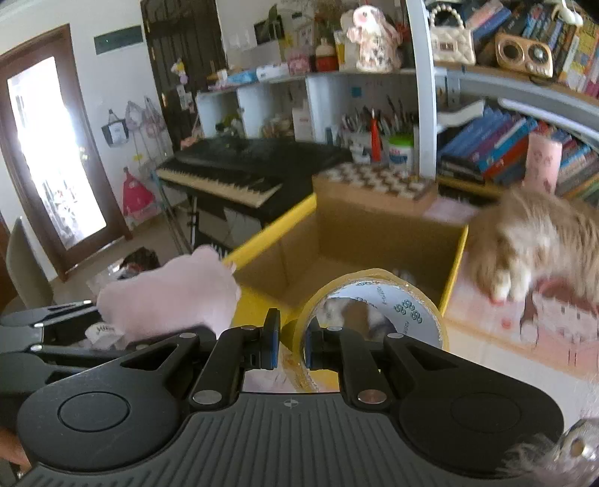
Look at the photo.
The point at column 163, row 139 lies at roughly 88.2 inches from the camera.
Going straight from the point at column 145, row 99 to the point at column 67, row 297 covers 73.8 inches.
From the viewpoint of this photo, the point at column 67, row 297 is 72.4 inches away.
The range from the camera to the point at column 377, row 378 is 2.4 inches.
The z-distance from the camera to the point at column 351, row 226 is 16.4 inches.
Of the point at column 334, row 259 and the point at column 145, row 99, the one sitting further away is the point at column 145, row 99.
Straight-line distance, the point at column 163, row 139 to the point at column 334, row 259: 93.8 inches.
